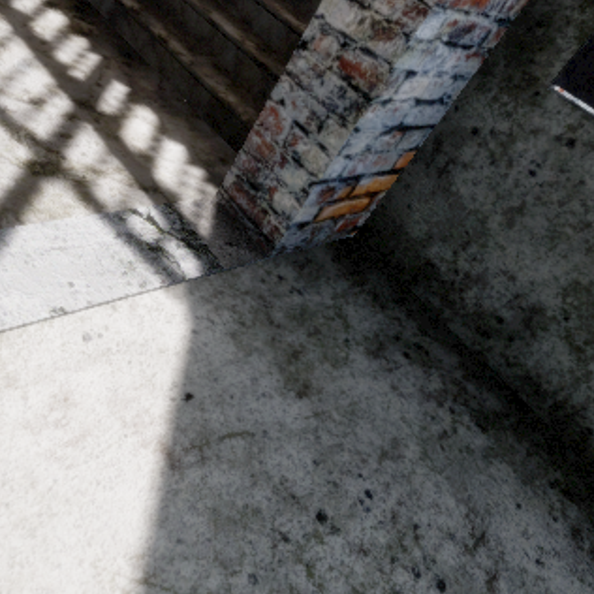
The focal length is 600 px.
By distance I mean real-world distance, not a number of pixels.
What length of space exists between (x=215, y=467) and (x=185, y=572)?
225mm

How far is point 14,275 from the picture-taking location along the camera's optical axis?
1.38 m

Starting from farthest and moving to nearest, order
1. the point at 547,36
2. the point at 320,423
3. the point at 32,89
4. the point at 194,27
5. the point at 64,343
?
the point at 194,27 → the point at 32,89 → the point at 547,36 → the point at 320,423 → the point at 64,343

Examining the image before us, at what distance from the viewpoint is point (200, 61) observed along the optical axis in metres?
2.45

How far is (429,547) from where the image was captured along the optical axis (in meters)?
1.54

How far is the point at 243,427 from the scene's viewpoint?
4.84 ft

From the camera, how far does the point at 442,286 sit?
2218mm

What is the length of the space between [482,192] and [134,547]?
1.49 m

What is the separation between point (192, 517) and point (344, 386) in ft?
2.05

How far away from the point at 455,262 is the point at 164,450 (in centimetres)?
125

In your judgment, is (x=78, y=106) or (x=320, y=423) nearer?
(x=320, y=423)

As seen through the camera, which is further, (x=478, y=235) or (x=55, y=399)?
(x=478, y=235)

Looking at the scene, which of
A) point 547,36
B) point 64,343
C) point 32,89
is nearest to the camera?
point 64,343

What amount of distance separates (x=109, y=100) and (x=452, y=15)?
1.26 metres

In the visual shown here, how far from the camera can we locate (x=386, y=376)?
74.1 inches

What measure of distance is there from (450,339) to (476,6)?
1074 mm

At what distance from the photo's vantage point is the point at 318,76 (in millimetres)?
1694

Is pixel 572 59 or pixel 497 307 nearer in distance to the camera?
pixel 572 59

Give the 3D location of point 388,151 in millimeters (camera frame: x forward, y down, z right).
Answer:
(1965, -479, 284)

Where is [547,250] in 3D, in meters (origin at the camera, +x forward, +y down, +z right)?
(1.99, -0.16, 0.73)

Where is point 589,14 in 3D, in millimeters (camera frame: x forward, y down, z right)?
(1736, -803, 807)

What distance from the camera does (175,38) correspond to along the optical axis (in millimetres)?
2504

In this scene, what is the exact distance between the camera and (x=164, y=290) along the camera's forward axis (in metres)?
1.63
